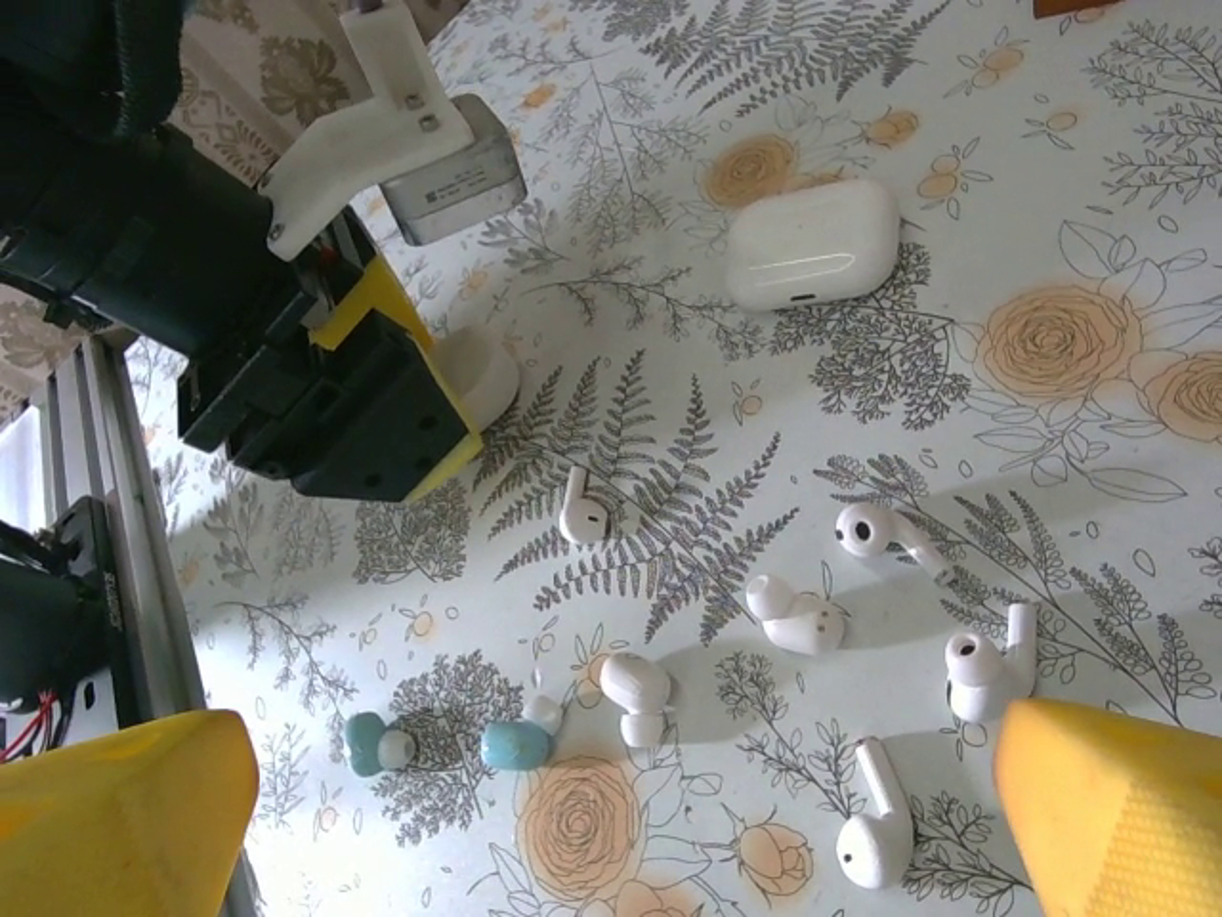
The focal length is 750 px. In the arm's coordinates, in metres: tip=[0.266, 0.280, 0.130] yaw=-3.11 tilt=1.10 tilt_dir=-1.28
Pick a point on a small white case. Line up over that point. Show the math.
Small white case: pixel (816, 243)
Where the gripper would land: (836, 841)
Error right in the picture ~ 0.030 m (measured parallel to the ground, though from here the point appears left of the landing spot)
Error up in the picture ~ 0.175 m
Picture right, in the arm's axes = (cos(yaw), sin(yaw)) = (cos(-3.11), sin(-3.11)) = (-1.000, -0.032)
Picture up, in the arm's axes = (-sin(yaw), cos(yaw)) = (0.032, -1.000)
Move = error right * picture right + error up * picture up = 0.030 * (-1.000, -0.032) + 0.175 * (0.032, -1.000) = (-0.024, -0.176) m
New position = tip + move = (0.266, 0.280) + (-0.024, -0.176) = (0.242, 0.104) m
Distance to move = sqrt((-0.024)**2 + (-0.176)**2) = 0.178 m
Lined up to begin with (within 0.02 m)? 0.178 >= 0.02, so no
